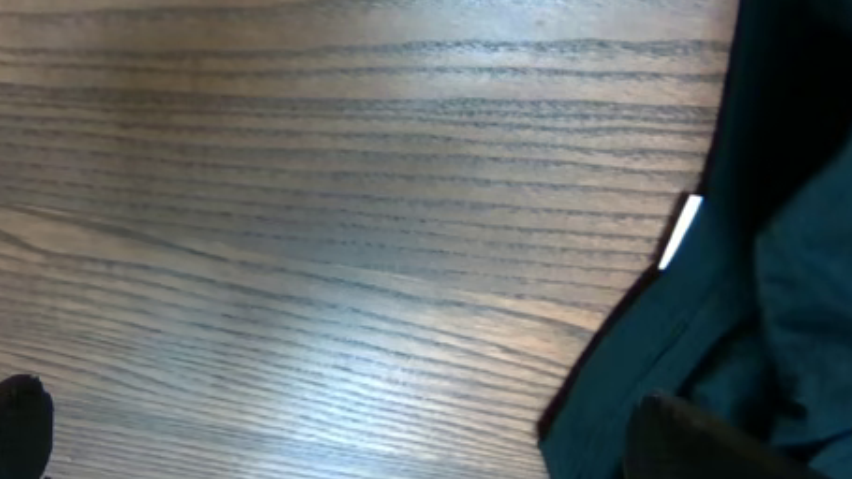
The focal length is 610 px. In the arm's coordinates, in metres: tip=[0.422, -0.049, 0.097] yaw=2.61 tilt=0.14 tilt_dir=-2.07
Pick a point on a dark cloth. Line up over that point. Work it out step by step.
Dark cloth: pixel (779, 328)
Spot straight below the gripper: (342, 202)
Offset right in the picture ≈ 0.147 m
Offset up in the picture ≈ -0.041 m
Picture right, in the arm's axes = (cos(yaw), sin(yaw)) = (cos(2.61), sin(2.61)) = (-0.862, 0.507)
Picture up, in the arm's axes = (-sin(yaw), cos(yaw)) = (-0.507, -0.862)
Move = offset right * picture right + offset up * picture up = 0.147 * (-0.862, 0.507) + (-0.041) * (-0.507, -0.862) = (-0.106, 0.110) m
Target = tip + move = (0.422, -0.049) + (-0.106, 0.110) = (0.316, 0.061) m
Length of the move = sqrt((-0.106)^2 + 0.110^2) = 0.153 m
Lined up before the move (within 0.02 m)? 0.153 >= 0.02, so no
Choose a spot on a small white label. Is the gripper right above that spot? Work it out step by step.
Small white label: pixel (691, 201)
Spot straight below the gripper: (342, 202)
Offset right in the picture ≈ 0.110 m
Offset up in the picture ≈ 0.002 m
Picture right, in the arm's axes = (cos(yaw), sin(yaw)) = (cos(2.61), sin(2.61)) = (-0.862, 0.507)
Picture up, in the arm's axes = (-sin(yaw), cos(yaw)) = (-0.507, -0.862)
Move = offset right * picture right + offset up * picture up = 0.110 * (-0.862, 0.507) + 0.002 * (-0.507, -0.862) = (-0.096, 0.054) m
Target = tip + move = (0.422, -0.049) + (-0.096, 0.054) = (0.326, 0.005) m
Length of the move = sqrt((-0.096)^2 + 0.054^2) = 0.110 m
Lined up (within 0.02 m)? 0.110 >= 0.02, so no
